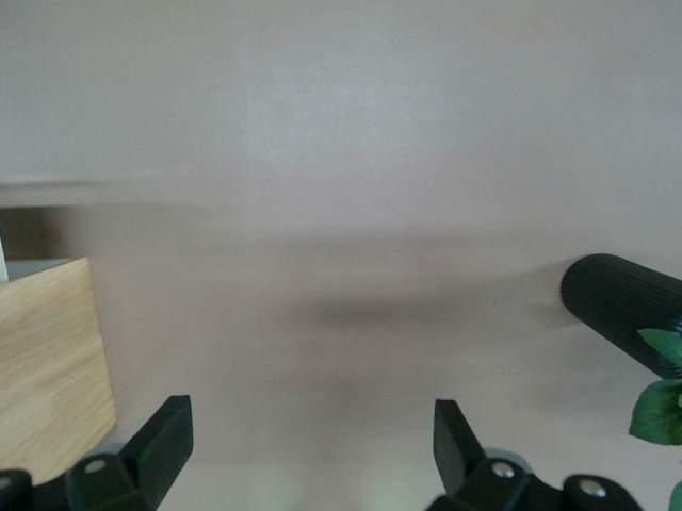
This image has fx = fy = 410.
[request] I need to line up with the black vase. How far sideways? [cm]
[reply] right by 29.5 cm
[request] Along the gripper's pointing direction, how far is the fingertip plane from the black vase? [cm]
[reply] 25.2 cm
